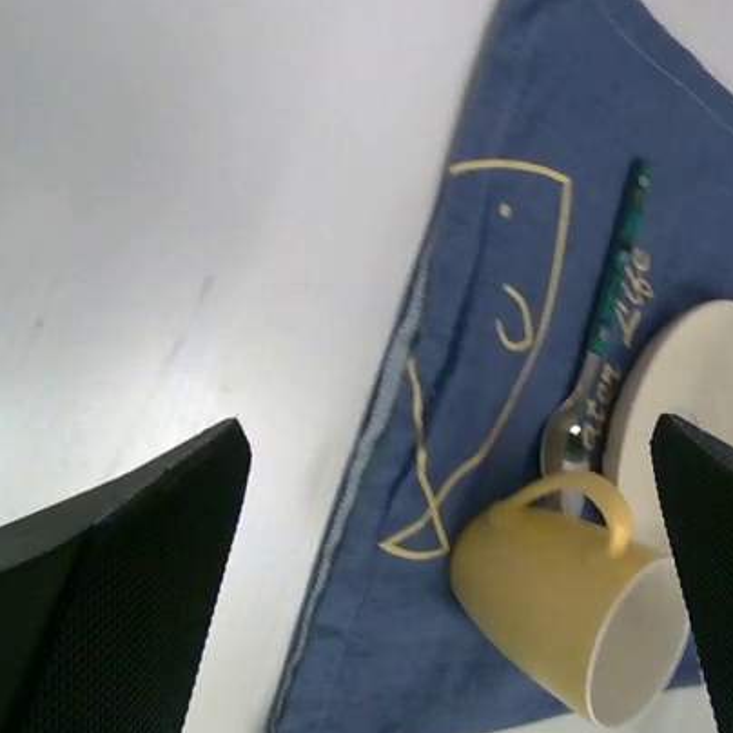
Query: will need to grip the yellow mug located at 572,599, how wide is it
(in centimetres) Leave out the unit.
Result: 11.6
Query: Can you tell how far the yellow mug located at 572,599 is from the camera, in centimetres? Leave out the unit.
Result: 30.6
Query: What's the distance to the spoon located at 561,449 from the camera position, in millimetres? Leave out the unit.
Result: 394
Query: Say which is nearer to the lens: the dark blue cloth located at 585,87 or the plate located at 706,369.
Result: dark blue cloth
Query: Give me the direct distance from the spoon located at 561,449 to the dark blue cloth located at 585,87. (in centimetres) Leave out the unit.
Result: 19.3
